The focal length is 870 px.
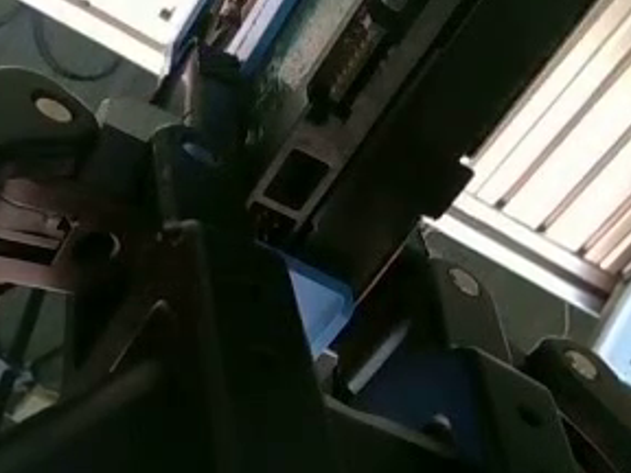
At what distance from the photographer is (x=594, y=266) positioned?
69.0 centimetres

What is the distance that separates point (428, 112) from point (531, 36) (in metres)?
0.02

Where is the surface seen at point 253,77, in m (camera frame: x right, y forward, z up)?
(-0.011, 0.149, 0.028)

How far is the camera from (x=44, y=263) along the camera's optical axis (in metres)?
0.11

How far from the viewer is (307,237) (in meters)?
0.13

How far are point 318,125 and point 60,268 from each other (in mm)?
40

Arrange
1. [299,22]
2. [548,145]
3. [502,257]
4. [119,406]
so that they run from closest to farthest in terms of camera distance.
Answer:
[119,406] → [299,22] → [548,145] → [502,257]

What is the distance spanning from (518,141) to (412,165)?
525 millimetres

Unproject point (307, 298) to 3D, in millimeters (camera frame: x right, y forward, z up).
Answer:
(-1, 128, -9)

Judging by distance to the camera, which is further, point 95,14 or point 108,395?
point 95,14

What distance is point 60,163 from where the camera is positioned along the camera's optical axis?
10.9cm

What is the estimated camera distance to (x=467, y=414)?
104 mm

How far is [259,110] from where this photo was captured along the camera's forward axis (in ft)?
0.45

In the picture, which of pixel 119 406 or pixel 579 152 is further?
pixel 579 152

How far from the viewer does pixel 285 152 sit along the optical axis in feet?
0.39

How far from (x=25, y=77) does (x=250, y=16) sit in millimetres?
65

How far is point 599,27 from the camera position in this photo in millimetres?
583

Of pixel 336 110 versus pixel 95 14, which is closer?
pixel 336 110

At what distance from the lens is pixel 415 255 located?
0.14m

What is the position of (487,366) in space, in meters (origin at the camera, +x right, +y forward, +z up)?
(0.021, 0.110, -0.016)

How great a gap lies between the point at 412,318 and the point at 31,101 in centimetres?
6.2

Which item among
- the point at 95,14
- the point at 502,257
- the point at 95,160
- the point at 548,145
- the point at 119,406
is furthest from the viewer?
the point at 502,257
